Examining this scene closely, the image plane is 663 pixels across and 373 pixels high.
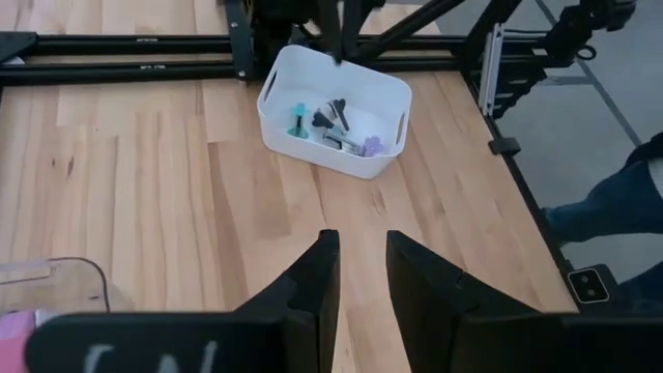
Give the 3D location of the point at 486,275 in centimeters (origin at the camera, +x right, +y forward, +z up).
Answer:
(21.5, 47.1, -12.1)

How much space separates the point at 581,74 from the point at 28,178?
281.5cm

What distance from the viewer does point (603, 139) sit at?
77.39 inches

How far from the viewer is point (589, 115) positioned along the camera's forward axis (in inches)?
80.15

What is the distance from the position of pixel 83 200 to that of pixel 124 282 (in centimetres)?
11.8

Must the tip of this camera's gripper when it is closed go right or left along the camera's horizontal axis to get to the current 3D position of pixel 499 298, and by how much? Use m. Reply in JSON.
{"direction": "right", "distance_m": 0.021}

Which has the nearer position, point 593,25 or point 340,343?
point 340,343

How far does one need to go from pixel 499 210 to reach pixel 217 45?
20.47 inches

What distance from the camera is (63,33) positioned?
1.626 feet

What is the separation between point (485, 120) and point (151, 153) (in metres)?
0.550

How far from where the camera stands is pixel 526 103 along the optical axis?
6.433 feet

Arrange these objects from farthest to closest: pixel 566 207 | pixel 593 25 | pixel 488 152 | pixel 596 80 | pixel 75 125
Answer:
pixel 596 80
pixel 566 207
pixel 593 25
pixel 488 152
pixel 75 125

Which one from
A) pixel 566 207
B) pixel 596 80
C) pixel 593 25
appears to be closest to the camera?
pixel 593 25

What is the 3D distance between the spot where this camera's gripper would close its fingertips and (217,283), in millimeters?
333

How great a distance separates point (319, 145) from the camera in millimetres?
445

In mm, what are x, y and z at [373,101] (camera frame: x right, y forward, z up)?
(59, 507, 134)

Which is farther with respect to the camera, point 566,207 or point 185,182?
point 566,207

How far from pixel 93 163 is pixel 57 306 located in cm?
17.5

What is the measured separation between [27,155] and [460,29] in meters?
0.757

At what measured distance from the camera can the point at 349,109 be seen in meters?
0.524

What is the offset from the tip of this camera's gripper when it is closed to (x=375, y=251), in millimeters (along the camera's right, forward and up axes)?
(45, 343, -64)

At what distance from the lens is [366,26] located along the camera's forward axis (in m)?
0.647

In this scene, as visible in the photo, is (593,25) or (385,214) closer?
(385,214)

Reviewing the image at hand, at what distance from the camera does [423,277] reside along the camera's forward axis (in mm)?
73

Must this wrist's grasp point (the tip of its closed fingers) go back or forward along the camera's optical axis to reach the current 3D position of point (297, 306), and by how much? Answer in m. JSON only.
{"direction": "back", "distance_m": 0.049}

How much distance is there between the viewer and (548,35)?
71.2 centimetres

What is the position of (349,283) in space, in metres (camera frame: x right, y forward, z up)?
(0.019, 0.426, -0.119)
